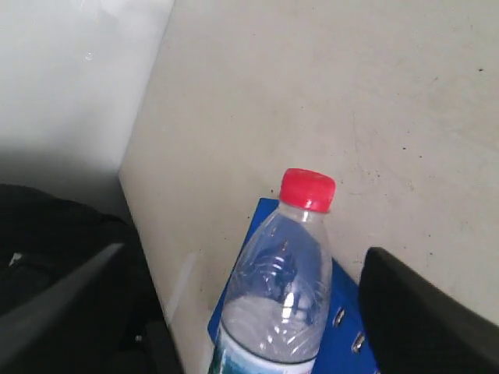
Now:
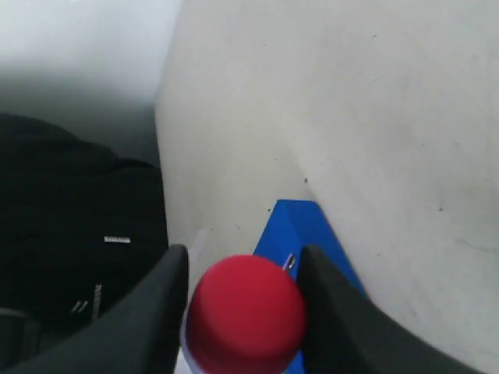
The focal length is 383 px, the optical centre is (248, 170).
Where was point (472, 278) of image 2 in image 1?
[359, 209]
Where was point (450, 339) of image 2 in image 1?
[354, 239]
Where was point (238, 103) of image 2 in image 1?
[213, 157]
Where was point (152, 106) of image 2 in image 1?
[116, 175]
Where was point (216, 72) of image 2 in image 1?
[189, 139]
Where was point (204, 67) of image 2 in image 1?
[176, 137]
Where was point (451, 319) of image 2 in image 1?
[353, 231]
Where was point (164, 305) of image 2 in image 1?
on the gripper
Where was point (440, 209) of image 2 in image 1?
[343, 184]
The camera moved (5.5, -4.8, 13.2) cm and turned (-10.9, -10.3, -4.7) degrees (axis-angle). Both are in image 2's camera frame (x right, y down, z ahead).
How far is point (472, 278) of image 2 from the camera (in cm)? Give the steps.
Same point in image 1: (359, 209)
Lens distortion: small
Without the rotation = (359, 209) rotated by (10.9, 10.3, 4.7) degrees = (437, 149)
Parallax in y = 149 - 278 = -129 px
Pixels from centre = 149 - 170 = -21 px
Depth = (focal length * move down - pixels from centre * move ahead) / parallax = (383 * (-4.8) - (-21) * 13.2) / (-129) = (-1838.4 - (-277.2)) / (-129) = -1561.2 / (-129) = 12.1 cm
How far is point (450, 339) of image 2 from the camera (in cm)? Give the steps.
Same point in image 1: (354, 239)
Lens distortion: small
Without the rotation = (354, 239) rotated by (10.9, 10.3, 4.7) degrees = (427, 179)
Parallax in y = 179 - 339 = -160 px
Pixels from centre = 179 - 170 = 9 px
Depth = (focal length * move down - pixels from centre * move ahead) / parallax = (383 * (-4.8) - 9 * 13.2) / (-160) = (-1838.4 - 118.8) / (-160) = -1957.2 / (-160) = 12.2 cm
